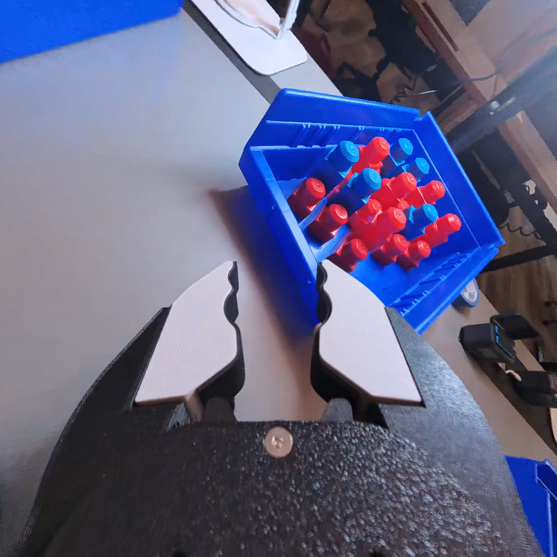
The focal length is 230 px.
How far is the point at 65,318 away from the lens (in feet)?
0.52

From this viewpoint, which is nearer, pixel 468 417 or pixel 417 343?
pixel 468 417

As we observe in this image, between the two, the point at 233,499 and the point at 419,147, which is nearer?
the point at 233,499

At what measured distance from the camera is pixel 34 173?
0.17 metres

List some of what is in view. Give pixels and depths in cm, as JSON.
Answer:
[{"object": "tape roll", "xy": [470, 296], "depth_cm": 49.1}, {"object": "grey table", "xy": [105, 195], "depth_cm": 19.4}]

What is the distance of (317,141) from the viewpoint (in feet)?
0.86

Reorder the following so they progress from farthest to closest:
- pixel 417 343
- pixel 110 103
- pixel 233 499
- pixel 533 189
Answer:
pixel 533 189 → pixel 110 103 → pixel 417 343 → pixel 233 499

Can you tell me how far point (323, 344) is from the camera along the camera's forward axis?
0.252 feet

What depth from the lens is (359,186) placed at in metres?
0.26

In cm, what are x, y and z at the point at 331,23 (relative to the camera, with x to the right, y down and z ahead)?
(52.3, -252.5, 231.0)

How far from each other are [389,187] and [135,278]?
30.6 cm

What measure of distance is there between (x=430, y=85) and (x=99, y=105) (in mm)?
1547

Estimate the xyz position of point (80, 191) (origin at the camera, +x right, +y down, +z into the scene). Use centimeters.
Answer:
(-15.8, -6.9, 18.6)

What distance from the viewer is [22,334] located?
5.79 inches

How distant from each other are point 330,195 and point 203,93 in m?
0.19

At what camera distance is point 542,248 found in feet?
5.23

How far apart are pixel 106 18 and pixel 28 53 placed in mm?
80

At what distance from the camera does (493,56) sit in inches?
64.05
